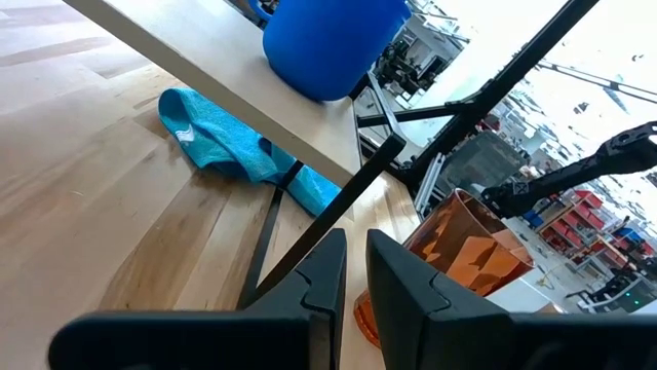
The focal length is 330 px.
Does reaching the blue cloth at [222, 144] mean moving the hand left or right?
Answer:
left
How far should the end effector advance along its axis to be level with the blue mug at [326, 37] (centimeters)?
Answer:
roughly 14.5 cm
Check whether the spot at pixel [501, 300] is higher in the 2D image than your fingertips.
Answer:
no
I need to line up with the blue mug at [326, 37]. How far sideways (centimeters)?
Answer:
1.3 cm to the left
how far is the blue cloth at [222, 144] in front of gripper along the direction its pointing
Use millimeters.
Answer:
roughly 265 mm
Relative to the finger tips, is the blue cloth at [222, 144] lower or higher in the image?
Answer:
higher
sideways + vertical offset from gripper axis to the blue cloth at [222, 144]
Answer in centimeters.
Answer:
13.1 cm to the left; 2.5 cm down
